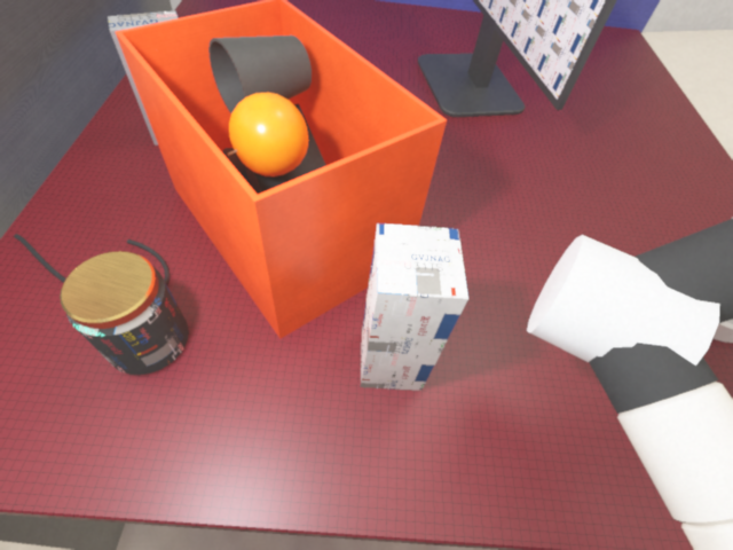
Q1. As seen in the photo, which lies farther from the camera: pixel [432, 346] or the box at [410, 304]?
1) the box at [410, 304]
2) pixel [432, 346]
A1. 2)

Q2. What's the distance to the jar at [125, 312] from the camera position?
1) 74.3 cm
2) 150.7 cm
3) 36.6 cm
A2. 3)

Q3. What distance separates the cup at [259, 67] from the camera?
1) 44.5 cm
2) 24.1 cm
A3. 1)

Q4. Give an estimate of the distance between the cup at [259, 67] and the monitor at [536, 44].
1) 68.3 cm
2) 42.0 cm
A4. 2)

Q5. camera to the monitor at [536, 44] distance pls
1) 61.6 cm
2) 270.9 cm
3) 129.1 cm
4) 29.4 cm
A5. 1)

Q6. What is the distance between the camera and pixel [95, 4]?
1) 81.7 cm
2) 179.5 cm
3) 37.2 cm
A6. 1)

Q7. Given pixel [696, 444] and pixel [507, 418], return the one closer to the camera.
1) pixel [696, 444]
2) pixel [507, 418]
A7. 1)

Q8. What's the depth of pixel [265, 65] in this frame?
1) 10.2 cm
2) 44.9 cm
3) 21.4 cm
A8. 2)

